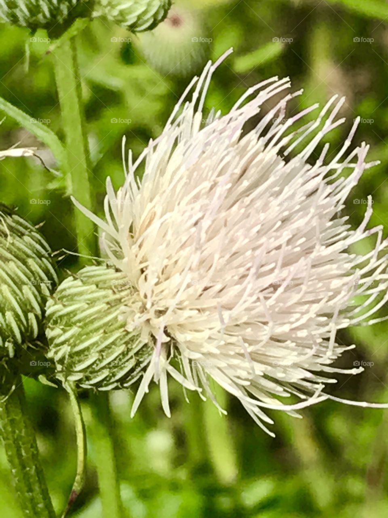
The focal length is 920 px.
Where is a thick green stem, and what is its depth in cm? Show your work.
Location: (85, 247)
Edges: (64, 41), (110, 516)
Span in pixels = √((110 - 64)² + (516 - 41)²) = 477 px
Real span ≈ 8.6 cm
Depth = focal length · real span / span in pixels = 920 · 8.6 / 477 = 16.6 cm
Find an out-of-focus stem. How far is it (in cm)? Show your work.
Location: (220, 439)
Edges: (212, 385), (227, 484)
Span in pixels = √((227 - 212)² + (484 - 385)²) = 100 px
Real span ≈ 1.9 cm
Depth = focal length · real span / span in pixels = 920 · 1.9 / 100 = 17.5 cm
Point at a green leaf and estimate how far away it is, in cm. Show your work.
Location: (258, 57)
Edges: (234, 68), (284, 44)
Span in pixels = √((284 - 234)² + (68 - 44)²) = 55 px
Real span ≈ 1.1 cm
Depth = focal length · real span / span in pixels = 920 · 1.1 / 55 = 18.4 cm
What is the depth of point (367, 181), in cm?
18.2
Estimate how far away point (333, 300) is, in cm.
15.1
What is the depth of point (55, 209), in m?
0.170
